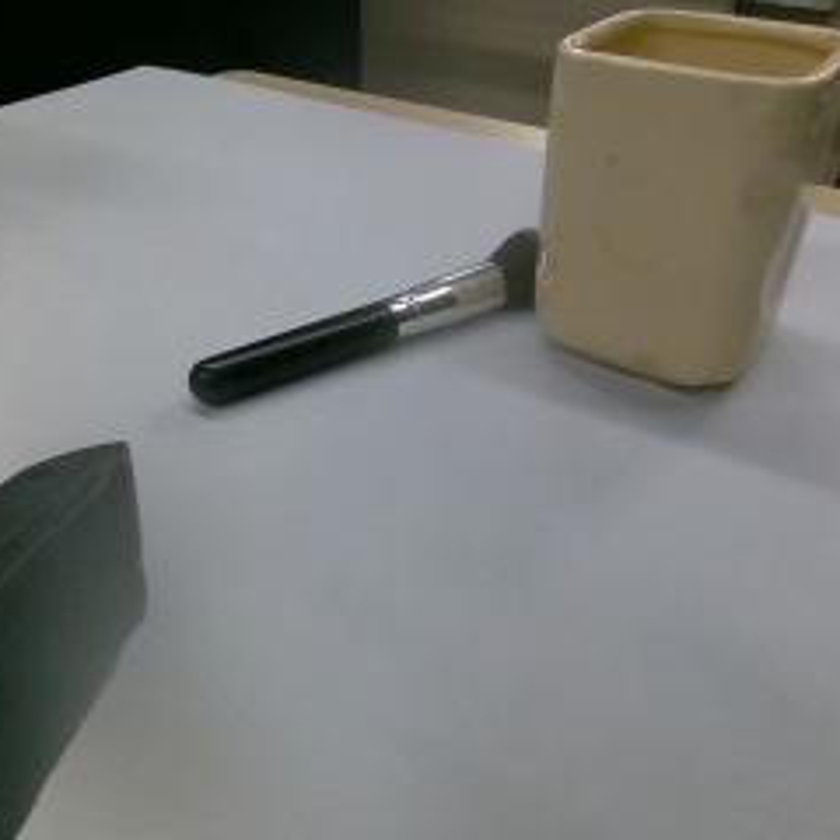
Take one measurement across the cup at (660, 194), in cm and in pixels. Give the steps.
Real size ~ 8.3 cm
Edges: (544, 179), (804, 213)
Size in pixels = sqrt((804 - 544)**2 + (213 - 179)**2) = 262 px
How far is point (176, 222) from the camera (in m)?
0.39
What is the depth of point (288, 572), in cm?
21.2
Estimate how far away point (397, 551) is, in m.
0.22
